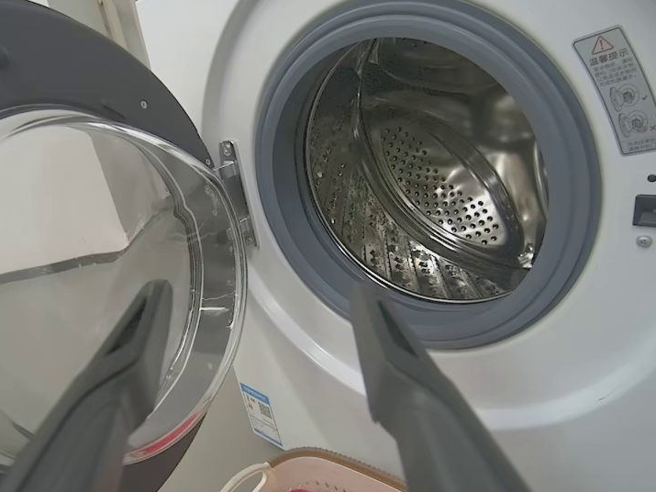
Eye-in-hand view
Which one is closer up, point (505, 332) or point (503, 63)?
point (503, 63)
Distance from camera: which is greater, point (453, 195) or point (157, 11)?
point (453, 195)
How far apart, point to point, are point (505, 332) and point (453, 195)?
35.3 cm
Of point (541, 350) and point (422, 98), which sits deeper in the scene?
point (422, 98)
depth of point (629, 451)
38.2 cm
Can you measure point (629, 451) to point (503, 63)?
30.3 cm
